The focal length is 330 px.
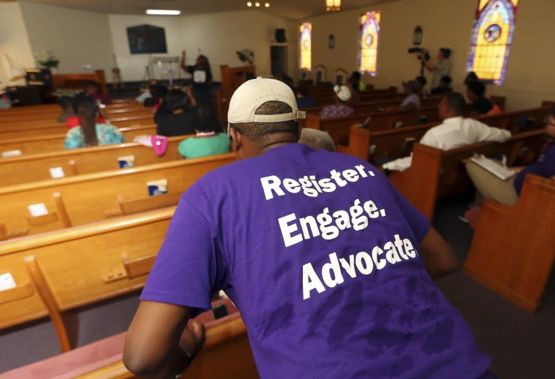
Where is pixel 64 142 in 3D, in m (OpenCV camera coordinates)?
(-2.13, -0.48, 3.31)

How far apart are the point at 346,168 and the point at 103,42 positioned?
14045 millimetres

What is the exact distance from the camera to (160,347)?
0.68m

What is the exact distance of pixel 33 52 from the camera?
909cm

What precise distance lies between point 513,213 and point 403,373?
190cm

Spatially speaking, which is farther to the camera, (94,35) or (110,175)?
(94,35)

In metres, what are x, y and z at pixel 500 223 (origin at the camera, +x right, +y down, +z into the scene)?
(1.47, 0.22, 2.18)

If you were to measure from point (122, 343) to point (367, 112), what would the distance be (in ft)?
13.4

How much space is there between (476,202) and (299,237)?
2947 millimetres

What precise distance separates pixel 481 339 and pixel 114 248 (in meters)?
2.02

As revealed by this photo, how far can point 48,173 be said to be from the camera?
2.64 meters

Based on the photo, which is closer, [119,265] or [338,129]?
[119,265]

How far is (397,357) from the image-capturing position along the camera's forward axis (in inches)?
26.5

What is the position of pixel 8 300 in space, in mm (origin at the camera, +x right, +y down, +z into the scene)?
(-1155, 474, 1427)

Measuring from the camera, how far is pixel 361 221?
2.64 feet

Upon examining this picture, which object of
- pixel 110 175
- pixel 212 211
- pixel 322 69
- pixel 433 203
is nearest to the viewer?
pixel 212 211

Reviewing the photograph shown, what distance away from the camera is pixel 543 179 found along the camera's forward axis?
1903 millimetres

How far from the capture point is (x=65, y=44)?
10376mm

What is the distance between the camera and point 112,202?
219 cm

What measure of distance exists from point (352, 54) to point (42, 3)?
910 cm

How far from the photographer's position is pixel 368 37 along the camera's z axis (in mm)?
9572

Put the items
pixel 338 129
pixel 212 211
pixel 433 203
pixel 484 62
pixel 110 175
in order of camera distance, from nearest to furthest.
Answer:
pixel 212 211, pixel 110 175, pixel 433 203, pixel 338 129, pixel 484 62

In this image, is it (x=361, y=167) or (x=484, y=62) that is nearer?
(x=361, y=167)
